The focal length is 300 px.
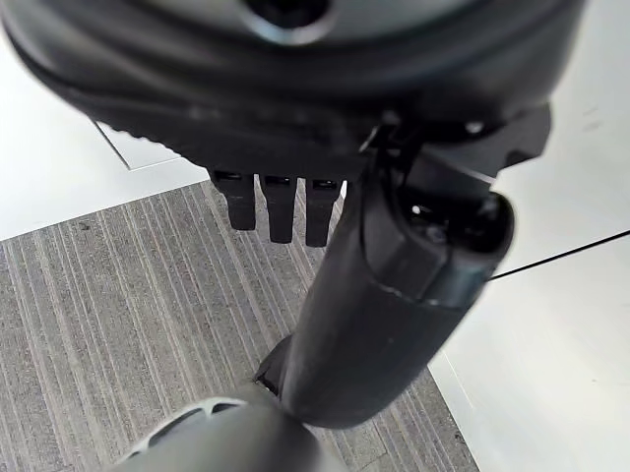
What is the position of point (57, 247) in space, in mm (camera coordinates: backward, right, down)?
(-565, -519, -1)

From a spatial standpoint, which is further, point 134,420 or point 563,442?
point 134,420

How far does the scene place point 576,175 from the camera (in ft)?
0.723

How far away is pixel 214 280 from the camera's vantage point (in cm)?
59.6

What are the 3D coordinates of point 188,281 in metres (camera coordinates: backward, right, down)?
(-0.588, -0.278, 0.067)

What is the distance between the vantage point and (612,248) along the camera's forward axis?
216mm

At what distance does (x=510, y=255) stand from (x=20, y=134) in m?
0.609

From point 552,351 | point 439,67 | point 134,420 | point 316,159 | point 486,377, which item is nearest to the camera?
point 439,67

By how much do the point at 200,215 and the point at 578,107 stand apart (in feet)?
2.020

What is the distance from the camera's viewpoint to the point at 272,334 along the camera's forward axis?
1.913 ft

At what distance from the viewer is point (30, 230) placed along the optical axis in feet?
1.822

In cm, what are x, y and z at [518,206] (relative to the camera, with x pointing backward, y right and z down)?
(-27.7, 17.6, -3.9)

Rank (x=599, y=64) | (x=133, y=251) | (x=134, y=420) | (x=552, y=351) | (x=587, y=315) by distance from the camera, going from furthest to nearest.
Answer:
(x=133, y=251), (x=134, y=420), (x=552, y=351), (x=587, y=315), (x=599, y=64)

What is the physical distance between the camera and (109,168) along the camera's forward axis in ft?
1.659

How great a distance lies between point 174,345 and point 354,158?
60.5 centimetres

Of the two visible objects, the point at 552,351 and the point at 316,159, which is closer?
the point at 316,159

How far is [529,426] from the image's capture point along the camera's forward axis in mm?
386

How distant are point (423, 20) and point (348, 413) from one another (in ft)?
0.317

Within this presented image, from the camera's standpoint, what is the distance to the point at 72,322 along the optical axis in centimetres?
53.6

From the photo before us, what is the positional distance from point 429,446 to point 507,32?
68.4 cm

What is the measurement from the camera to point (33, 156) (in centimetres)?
41.4

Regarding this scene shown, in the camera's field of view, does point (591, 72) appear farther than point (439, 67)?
Yes

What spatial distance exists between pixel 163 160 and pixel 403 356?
0.604 m
